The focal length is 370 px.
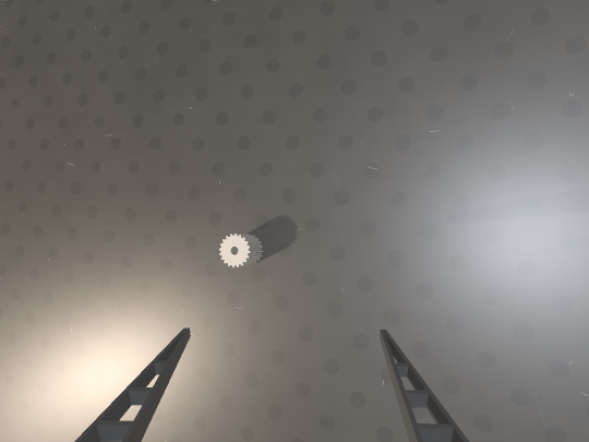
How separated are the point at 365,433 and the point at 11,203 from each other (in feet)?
1.194

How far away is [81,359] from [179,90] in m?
0.241

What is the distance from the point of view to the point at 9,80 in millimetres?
357

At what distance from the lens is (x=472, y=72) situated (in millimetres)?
237

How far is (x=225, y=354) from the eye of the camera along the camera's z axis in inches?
10.87

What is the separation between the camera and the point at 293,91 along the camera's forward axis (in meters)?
0.272

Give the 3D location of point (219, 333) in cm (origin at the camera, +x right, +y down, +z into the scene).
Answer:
(-5.6, 8.5, 27.8)

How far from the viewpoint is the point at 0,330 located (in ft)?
1.125

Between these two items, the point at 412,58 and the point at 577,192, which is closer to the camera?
the point at 577,192

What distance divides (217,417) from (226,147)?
205mm

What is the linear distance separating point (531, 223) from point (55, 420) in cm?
40.4

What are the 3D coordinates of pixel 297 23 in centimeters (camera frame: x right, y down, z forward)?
(0.2, -14.6, 27.5)

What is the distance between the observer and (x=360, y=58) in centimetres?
25.9

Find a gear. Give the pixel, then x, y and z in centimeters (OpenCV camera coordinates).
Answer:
(240,250), at (-3.7, 2.0, 25.1)

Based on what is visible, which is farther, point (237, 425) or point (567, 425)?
point (237, 425)

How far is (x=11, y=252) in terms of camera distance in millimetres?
344

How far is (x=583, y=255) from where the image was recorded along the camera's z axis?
21.3cm

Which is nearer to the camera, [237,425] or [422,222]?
[422,222]
